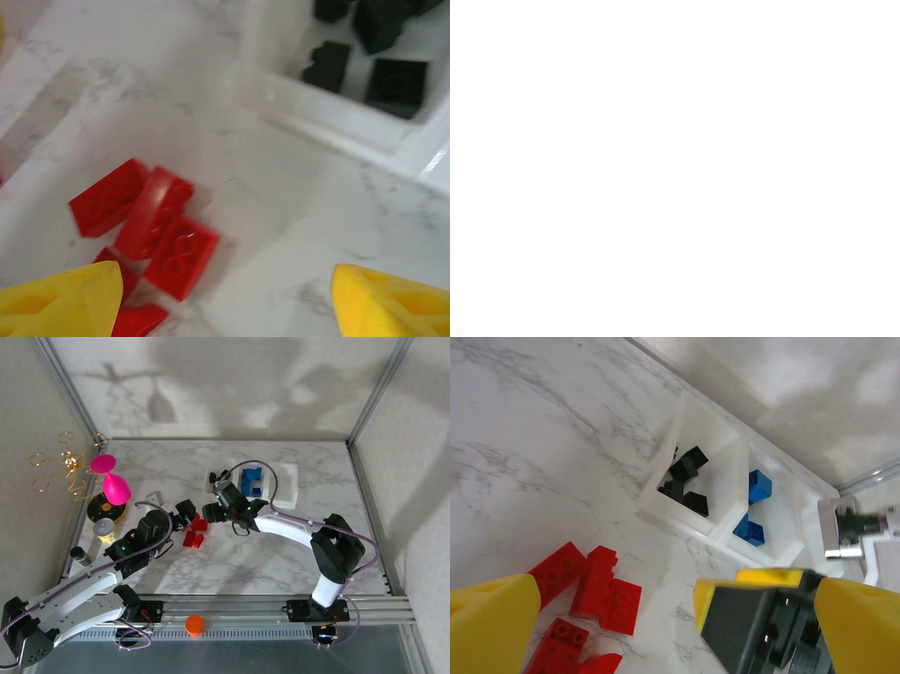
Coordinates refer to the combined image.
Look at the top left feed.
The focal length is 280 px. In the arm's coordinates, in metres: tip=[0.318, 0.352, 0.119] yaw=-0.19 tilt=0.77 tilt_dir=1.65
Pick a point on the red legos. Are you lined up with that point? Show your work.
Red legos: at (150, 221)
Going straight down, the gripper lands at: (264, 267)
Offset right in the picture ≈ -0.070 m
Offset up in the picture ≈ 0.029 m
Picture right, in the arm's axes = (cos(yaw), sin(yaw)) = (cos(-0.19), sin(-0.19)) = (0.982, -0.189)
Picture up, in the arm's axes = (-sin(yaw), cos(yaw)) = (0.189, 0.982)
Move = offset right × picture right + offset up × picture up = -0.070 × (0.982, -0.189) + 0.029 × (0.189, 0.982) = (-0.063, 0.042) m
Goal = tip + move = (0.318, 0.352) + (-0.063, 0.042) = (0.255, 0.394) m
Length of the move = √((-0.063)² + 0.042²) = 0.076 m
Lined up (within 0.02 m)? 0.076 ≥ 0.02, so no
